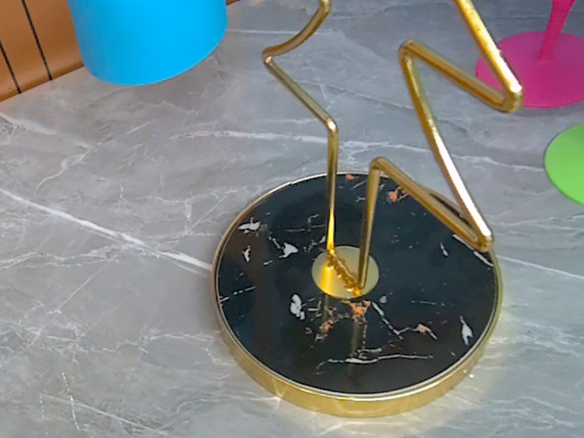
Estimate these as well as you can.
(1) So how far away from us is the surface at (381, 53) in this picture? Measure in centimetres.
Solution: about 54.2cm
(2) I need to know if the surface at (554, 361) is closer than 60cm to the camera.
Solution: yes
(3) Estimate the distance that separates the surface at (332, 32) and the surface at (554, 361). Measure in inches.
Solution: about 12.1in
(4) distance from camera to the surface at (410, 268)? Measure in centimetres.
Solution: about 38.6cm
